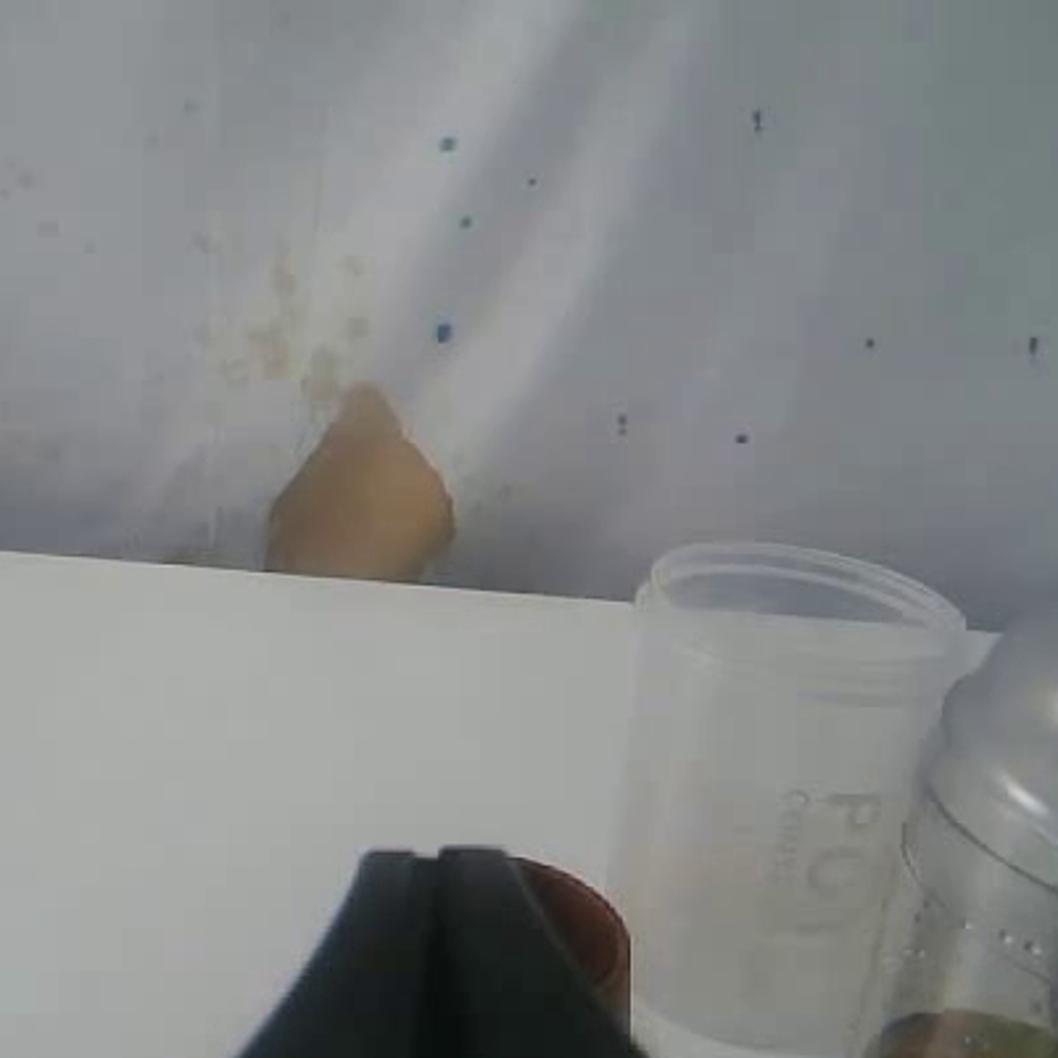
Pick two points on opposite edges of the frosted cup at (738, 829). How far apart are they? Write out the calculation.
Real size ≈ 16.9 cm
Opposite edges: (680, 1024), (822, 554)
Apparent size = √((822 - 680)² + (1024 - 554)²) = 491 px
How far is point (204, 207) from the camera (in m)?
0.738
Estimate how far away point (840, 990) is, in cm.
42.3
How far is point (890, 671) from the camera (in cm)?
37.8
